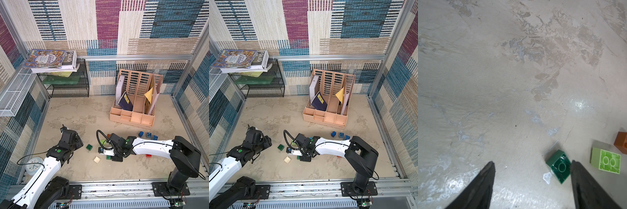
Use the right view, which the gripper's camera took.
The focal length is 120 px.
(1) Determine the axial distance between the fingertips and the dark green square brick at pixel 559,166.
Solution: About 55 mm along the axis.
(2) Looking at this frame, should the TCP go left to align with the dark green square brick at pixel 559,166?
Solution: no
